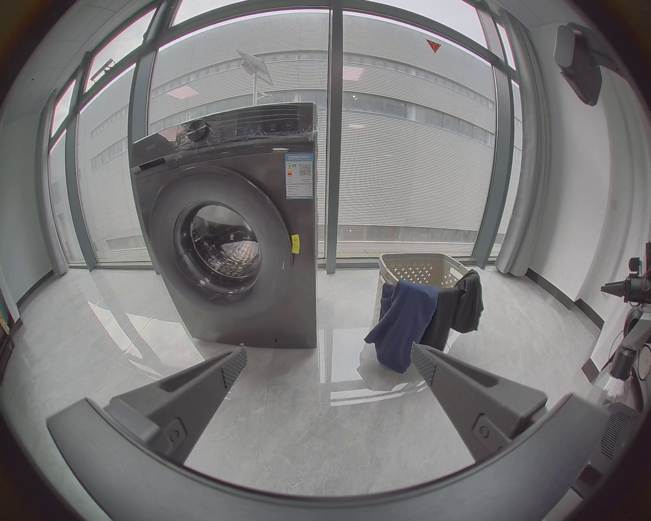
From the viewpoint of this photo, the point at <299, 314> is 23 inches away.
From where the picture was taken, the point at <450, 212> is about 50 inches away.
In the depth comparison of the point at <254, 271> and the point at <420, 197>, the closer one is the point at <254, 271>.
The distance between the lens and the point at <356, 204> is 48 inches.
Of the point at <200, 317> and the point at <320, 156>, nearest the camera position is the point at <200, 317>.
Between the point at <356, 204> and the point at <254, 271>, the distance is 37 inches.
